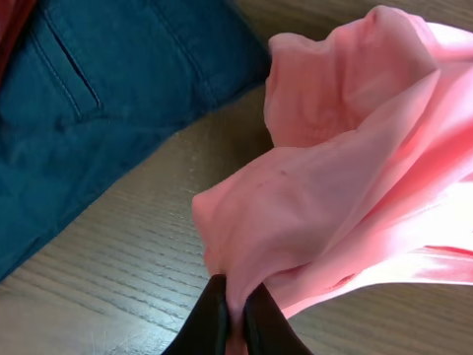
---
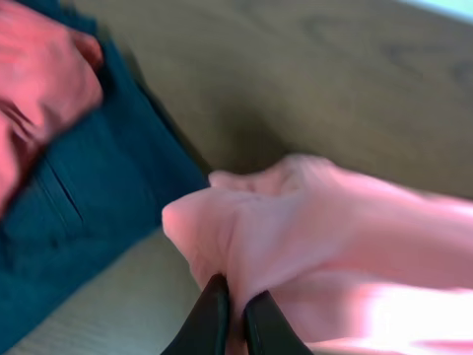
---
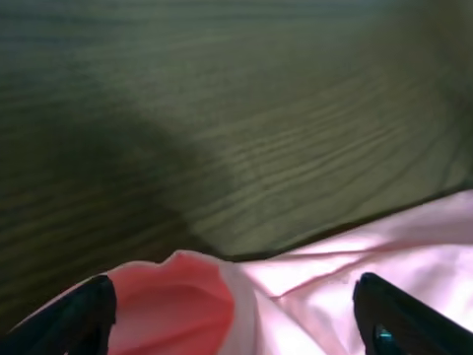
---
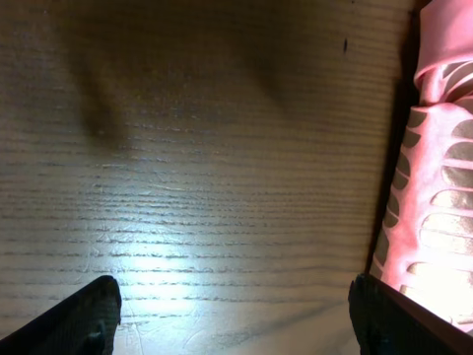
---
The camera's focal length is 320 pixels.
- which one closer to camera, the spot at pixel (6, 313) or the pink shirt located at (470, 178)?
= spot at pixel (6, 313)
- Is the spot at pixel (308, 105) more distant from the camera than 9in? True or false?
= False
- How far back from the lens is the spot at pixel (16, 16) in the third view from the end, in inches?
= 9.2
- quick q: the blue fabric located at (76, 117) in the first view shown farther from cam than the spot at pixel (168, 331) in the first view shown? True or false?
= False
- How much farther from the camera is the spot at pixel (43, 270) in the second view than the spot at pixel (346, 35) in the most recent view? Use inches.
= 2.3
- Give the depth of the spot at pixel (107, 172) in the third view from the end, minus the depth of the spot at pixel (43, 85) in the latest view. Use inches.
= 4.8
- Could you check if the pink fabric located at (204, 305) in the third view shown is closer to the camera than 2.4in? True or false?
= False
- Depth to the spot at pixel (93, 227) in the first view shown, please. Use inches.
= 8.4
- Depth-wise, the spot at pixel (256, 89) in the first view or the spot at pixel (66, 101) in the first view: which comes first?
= spot at pixel (66, 101) in the first view
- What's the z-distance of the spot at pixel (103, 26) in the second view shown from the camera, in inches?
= 13.7
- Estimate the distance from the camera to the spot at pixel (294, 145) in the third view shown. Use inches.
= 8.3
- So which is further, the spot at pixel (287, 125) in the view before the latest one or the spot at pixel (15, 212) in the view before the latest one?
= spot at pixel (287, 125) in the view before the latest one
